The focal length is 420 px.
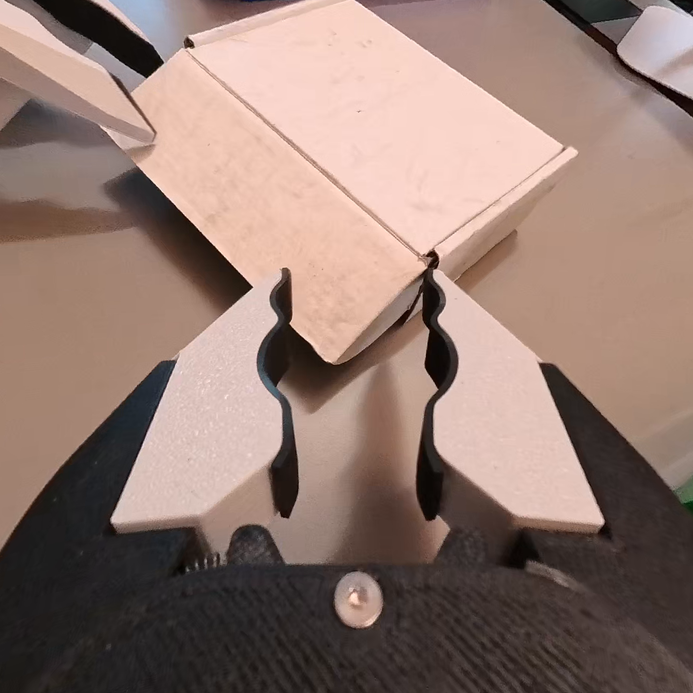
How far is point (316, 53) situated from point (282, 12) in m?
0.032

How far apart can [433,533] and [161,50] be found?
31.2 centimetres

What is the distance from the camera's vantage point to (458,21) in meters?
0.328

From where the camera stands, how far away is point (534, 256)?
225mm

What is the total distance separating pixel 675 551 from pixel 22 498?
0.175 meters

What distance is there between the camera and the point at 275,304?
113mm

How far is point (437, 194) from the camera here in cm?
15.8

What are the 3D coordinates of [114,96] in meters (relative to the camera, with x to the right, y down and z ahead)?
(-0.089, -0.097, 0.154)

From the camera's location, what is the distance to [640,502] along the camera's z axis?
2.59 inches

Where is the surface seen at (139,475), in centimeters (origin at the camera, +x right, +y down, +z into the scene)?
(-3.3, 2.0, 7.1)

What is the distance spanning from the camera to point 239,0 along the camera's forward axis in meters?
0.292

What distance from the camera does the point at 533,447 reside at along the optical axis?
0.241 feet

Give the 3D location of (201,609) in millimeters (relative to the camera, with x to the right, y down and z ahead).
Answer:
(-17, 30, 52)

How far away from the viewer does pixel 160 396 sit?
8.5 cm

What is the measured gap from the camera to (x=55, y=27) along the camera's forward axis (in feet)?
0.565
